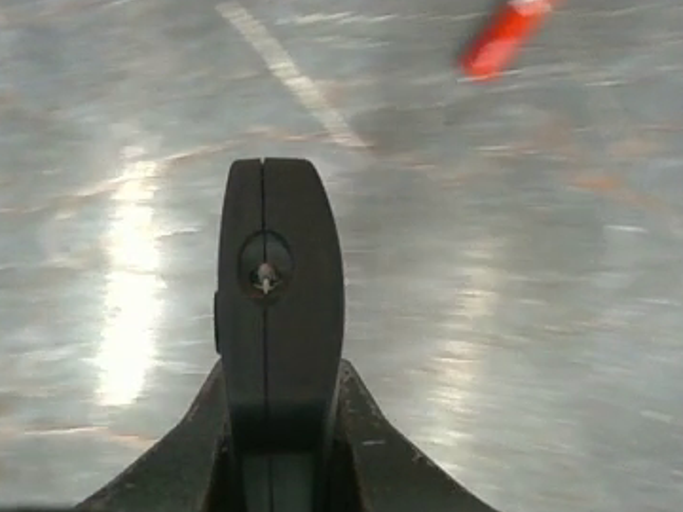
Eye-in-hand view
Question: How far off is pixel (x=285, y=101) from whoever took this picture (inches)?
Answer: 9.7

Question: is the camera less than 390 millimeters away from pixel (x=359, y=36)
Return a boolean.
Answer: True

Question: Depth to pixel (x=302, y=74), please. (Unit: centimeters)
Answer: 24.6

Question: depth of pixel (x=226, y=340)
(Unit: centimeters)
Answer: 8.0

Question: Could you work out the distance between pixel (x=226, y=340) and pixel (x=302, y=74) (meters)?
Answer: 0.179

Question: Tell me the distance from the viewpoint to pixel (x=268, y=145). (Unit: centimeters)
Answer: 24.8

